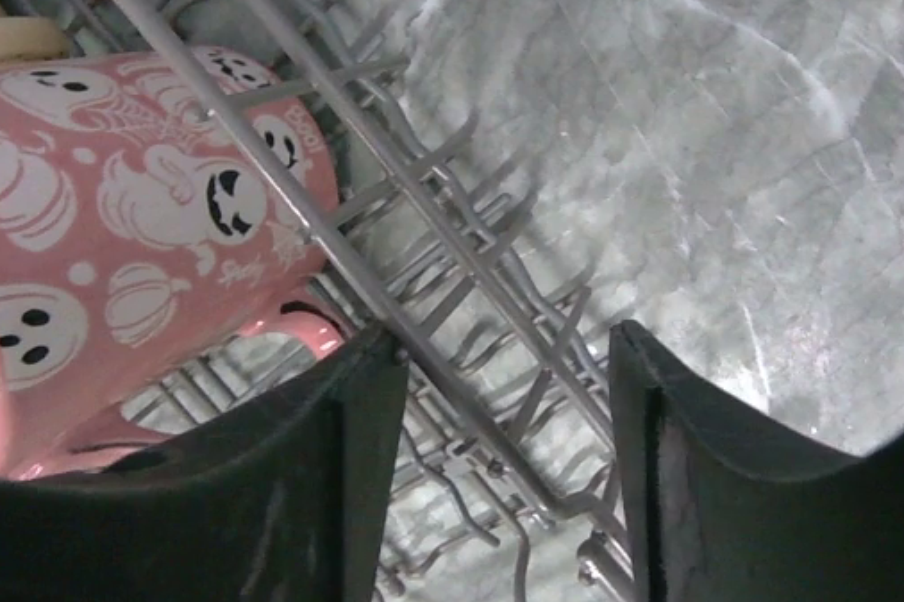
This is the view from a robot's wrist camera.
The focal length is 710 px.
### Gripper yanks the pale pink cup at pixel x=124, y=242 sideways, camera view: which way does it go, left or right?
right

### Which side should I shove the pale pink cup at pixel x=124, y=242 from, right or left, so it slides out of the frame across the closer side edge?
right

